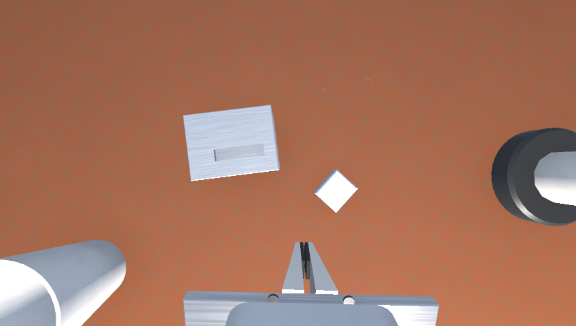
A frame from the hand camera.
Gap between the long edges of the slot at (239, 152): 0.8 cm
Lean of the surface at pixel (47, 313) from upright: 9°
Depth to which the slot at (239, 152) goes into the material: 0.4 cm
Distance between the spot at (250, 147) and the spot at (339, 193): 9.4 cm
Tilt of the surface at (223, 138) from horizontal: 0°
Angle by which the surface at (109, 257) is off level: 82°
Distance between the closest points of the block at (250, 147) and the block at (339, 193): 3.9 cm
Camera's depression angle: 89°
